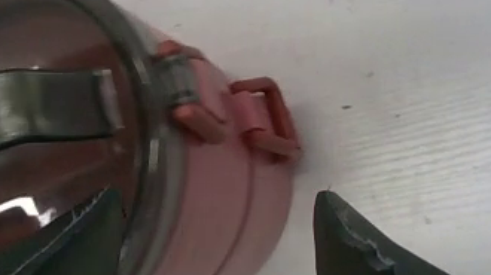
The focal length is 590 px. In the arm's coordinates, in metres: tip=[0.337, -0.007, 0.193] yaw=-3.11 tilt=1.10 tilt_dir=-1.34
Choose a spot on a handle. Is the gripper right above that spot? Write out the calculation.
Handle: at (11, 107)
Spot straight below the gripper: (350, 224)
Gap right in the picture ~ -0.065 m
Gap up in the picture ~ 0.029 m
Picture right, in the arm's axes = (cos(yaw), sin(yaw)) = (cos(-3.11), sin(-3.11)) = (-1.000, -0.032)
Picture up, in the arm's axes = (-sin(yaw), cos(yaw)) = (0.032, -1.000)
Move = gap right * picture right + gap up * picture up = -0.065 * (-1.000, -0.032) + 0.029 * (0.032, -1.000) = (0.066, -0.027) m
New position = tip + move = (0.337, -0.007) + (0.066, -0.027) = (0.403, -0.034) m
Length of the move = sqrt(0.066**2 + (-0.027)**2) = 0.071 m
Lined up (within 0.02 m)? 0.071 >= 0.02, so no
